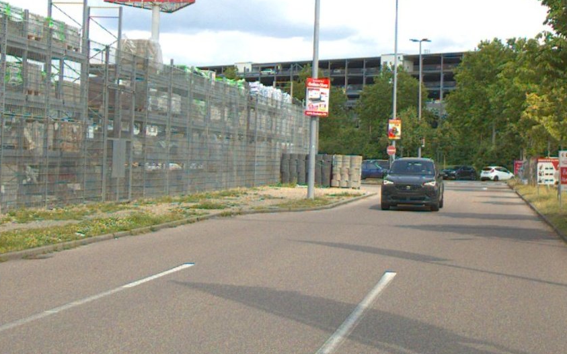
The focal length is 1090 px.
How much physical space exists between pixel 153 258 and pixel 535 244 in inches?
322

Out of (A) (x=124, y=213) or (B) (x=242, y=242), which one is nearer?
(B) (x=242, y=242)

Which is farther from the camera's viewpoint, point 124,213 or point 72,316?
point 124,213

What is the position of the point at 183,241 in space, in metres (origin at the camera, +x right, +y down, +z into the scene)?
(-1.84, 1.14, 20.11)

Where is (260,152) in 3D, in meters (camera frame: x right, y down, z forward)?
(-1.07, -1.07, 50.42)

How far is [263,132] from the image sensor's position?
51.0m

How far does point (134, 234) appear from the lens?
21707 mm

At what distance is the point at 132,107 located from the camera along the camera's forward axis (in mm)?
31531

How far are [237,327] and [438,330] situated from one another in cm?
185

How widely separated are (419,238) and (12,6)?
10543mm

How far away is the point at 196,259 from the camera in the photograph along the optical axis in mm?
16406

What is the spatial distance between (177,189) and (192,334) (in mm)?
27187

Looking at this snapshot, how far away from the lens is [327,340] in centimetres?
936

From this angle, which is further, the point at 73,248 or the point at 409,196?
the point at 409,196

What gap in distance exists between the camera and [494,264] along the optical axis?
54.5ft

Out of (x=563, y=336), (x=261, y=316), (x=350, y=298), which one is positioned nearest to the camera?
(x=563, y=336)

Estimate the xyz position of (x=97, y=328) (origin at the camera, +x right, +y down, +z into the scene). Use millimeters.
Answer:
(-1652, 1286, 9702)

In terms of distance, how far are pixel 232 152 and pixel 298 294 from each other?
107 feet

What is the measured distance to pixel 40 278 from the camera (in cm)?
1359

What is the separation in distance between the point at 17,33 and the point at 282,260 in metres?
11.3

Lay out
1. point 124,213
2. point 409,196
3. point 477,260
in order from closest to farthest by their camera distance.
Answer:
point 477,260, point 124,213, point 409,196

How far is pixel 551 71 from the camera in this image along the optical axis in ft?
93.5

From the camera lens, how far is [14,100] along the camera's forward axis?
23.6 metres
